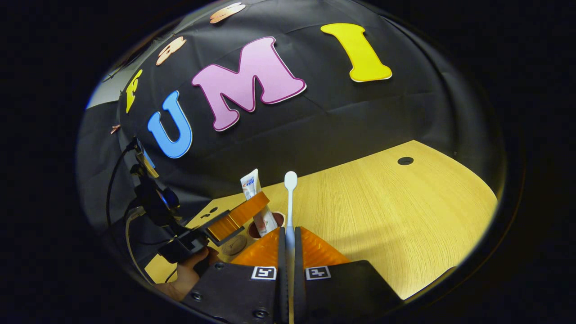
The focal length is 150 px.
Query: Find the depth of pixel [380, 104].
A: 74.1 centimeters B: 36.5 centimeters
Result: B: 36.5 centimeters
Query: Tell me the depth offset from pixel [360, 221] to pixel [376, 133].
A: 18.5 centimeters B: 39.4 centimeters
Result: A: 18.5 centimeters
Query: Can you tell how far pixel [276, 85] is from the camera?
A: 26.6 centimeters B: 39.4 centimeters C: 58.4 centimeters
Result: B: 39.4 centimeters
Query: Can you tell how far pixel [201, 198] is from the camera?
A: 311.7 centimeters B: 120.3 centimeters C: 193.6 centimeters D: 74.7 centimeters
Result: D: 74.7 centimeters
